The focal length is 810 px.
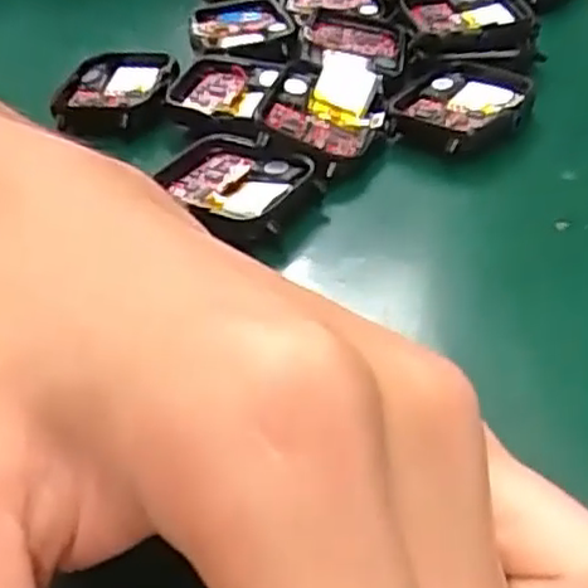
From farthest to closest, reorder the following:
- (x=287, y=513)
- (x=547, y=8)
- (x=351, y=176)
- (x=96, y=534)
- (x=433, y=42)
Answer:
1. (x=547, y=8)
2. (x=433, y=42)
3. (x=351, y=176)
4. (x=96, y=534)
5. (x=287, y=513)

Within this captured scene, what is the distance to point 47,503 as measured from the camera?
0.105m

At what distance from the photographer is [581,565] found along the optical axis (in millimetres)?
124

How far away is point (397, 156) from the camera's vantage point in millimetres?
255

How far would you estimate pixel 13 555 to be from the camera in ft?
0.334

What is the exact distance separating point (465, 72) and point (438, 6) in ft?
0.124

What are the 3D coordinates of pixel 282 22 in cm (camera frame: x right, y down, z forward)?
(-0.4, -10.6, 32.6)

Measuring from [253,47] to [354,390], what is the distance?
0.813 ft

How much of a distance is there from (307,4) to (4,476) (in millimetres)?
274

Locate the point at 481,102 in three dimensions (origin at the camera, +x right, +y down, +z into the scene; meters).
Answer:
(0.061, -0.062, 0.265)

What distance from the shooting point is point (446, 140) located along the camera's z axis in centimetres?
24.8

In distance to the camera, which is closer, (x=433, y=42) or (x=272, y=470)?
(x=272, y=470)

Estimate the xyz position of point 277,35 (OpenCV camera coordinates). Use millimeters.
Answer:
(-6, -99, 319)

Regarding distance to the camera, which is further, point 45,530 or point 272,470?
point 45,530

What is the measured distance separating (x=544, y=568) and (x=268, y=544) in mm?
63

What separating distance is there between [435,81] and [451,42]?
0.018 m

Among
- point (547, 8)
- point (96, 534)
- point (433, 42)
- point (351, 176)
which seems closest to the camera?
point (96, 534)

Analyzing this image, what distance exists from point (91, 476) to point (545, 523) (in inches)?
2.86

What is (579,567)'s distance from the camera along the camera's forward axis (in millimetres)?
124

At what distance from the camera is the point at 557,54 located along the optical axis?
29.7 cm

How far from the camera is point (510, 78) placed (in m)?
0.267

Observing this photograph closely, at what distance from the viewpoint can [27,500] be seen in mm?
106

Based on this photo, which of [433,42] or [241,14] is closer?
[433,42]
